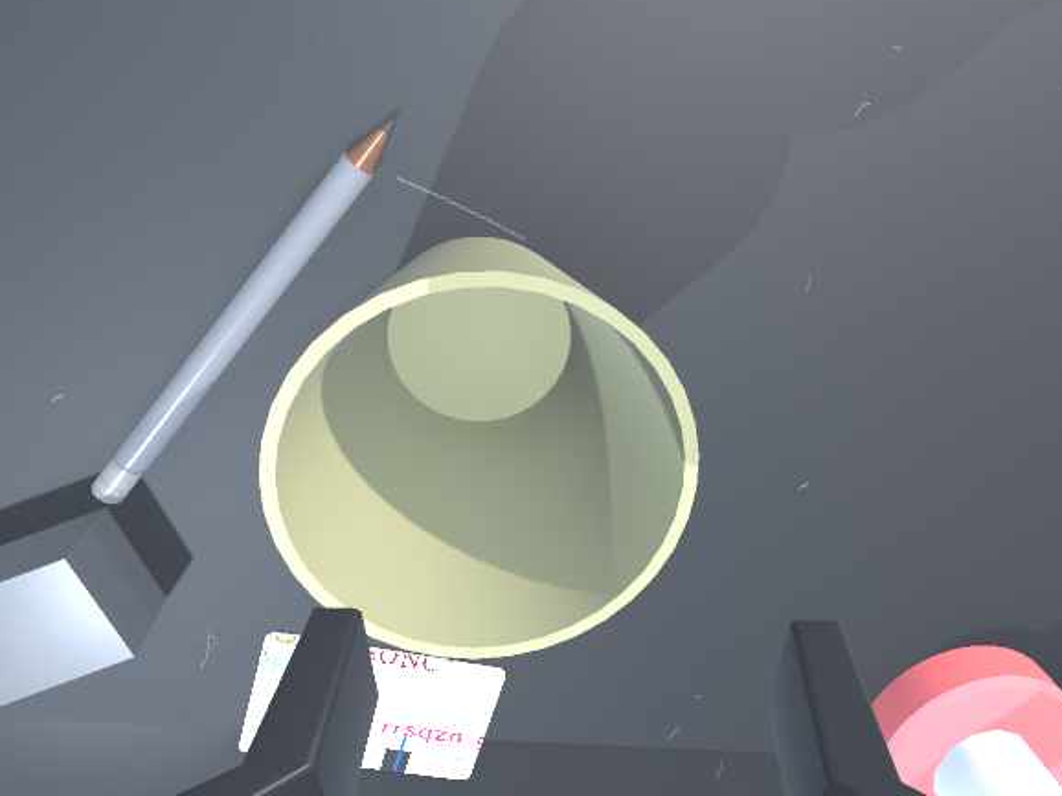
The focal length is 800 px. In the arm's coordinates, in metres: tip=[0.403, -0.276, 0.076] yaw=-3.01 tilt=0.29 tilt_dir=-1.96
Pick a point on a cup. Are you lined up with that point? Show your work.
Cup: pixel (478, 456)
Where the gripper would land: (519, 348)
Offset right in the picture ≈ -0.014 m
Offset up in the picture ≈ -0.026 m
Picture right, in the arm's axes = (cos(yaw), sin(yaw)) = (cos(-3.01), sin(-3.01)) = (-0.991, -0.131)
Picture up, in the arm's axes = (-sin(yaw), cos(yaw)) = (0.131, -0.991)
Move = offset right * picture right + offset up * picture up = -0.014 * (-0.991, -0.131) + (-0.026) * (0.131, -0.991) = (0.010, 0.028) m
Goal = tip + move = (0.403, -0.276) + (0.010, 0.028) = (0.413, -0.248) m
Distance to move = sqrt(0.010^2 + 0.028^2) = 0.030 m
Lined up (within 0.02 m)? 0.030 >= 0.02, so no
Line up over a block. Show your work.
Block: pixel (70, 603)
Where the gripper would land: (519, 348)
Offset right in the picture ≈ -0.131 m
Offset up in the picture ≈ -0.066 m
Picture right, in the arm's axes = (cos(yaw), sin(yaw)) = (cos(-3.01), sin(-3.01)) = (-0.991, -0.131)
Picture up, in the arm's axes = (-sin(yaw), cos(yaw)) = (0.131, -0.991)
Move = offset right * picture right + offset up * picture up = -0.131 * (-0.991, -0.131) + (-0.066) * (0.131, -0.991) = (0.121, 0.083) m
Goal = tip + move = (0.403, -0.276) + (0.121, 0.083) = (0.524, -0.193) m
Distance to move = sqrt(0.121^2 + 0.083^2) = 0.147 m
Lined up to begin with (within 0.02 m)? 0.147 >= 0.02, so no
